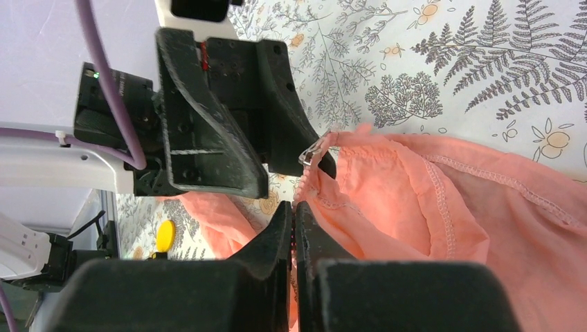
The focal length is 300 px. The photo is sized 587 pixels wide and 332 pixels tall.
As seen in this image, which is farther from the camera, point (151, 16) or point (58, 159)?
point (151, 16)

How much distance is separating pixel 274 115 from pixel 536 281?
0.612 feet

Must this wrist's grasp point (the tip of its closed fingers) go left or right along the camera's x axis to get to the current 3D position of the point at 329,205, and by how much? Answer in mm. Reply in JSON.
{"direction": "right", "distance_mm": 18}

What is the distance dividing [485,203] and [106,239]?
26.75 inches

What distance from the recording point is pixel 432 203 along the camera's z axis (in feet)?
0.69

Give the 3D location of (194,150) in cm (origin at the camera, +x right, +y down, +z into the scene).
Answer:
(-6.2, -1.2, 18.3)

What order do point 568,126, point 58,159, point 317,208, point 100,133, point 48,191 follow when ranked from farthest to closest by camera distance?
point 48,191 → point 58,159 → point 100,133 → point 568,126 → point 317,208

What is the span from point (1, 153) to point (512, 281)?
403mm

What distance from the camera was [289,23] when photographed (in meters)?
0.40

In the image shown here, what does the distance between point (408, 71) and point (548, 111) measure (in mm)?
109

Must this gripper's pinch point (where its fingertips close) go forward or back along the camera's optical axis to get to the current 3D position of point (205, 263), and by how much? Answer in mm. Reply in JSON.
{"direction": "back", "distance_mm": 116}

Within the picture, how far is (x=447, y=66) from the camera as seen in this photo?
0.24m

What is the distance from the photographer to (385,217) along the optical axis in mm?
237

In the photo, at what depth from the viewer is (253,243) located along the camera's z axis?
3.53 inches

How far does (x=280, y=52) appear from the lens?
0.22 m

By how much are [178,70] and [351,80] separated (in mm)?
186

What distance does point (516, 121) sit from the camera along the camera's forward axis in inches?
7.87

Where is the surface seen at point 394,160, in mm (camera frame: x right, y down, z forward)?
(79, -8, 242)

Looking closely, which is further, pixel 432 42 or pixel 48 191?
pixel 48 191

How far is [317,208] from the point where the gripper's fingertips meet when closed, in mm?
14

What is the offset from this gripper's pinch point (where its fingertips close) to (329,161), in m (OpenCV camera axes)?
(0.019, -0.023, 0.022)

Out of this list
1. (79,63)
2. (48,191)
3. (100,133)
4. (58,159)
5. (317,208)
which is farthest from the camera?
(48,191)

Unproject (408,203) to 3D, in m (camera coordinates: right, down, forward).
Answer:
(0.084, 0.025, 0.224)

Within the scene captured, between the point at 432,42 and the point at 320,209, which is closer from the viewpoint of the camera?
the point at 320,209

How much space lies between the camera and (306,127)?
0.19m

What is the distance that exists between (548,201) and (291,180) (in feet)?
0.70

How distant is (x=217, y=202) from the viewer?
1.185 feet
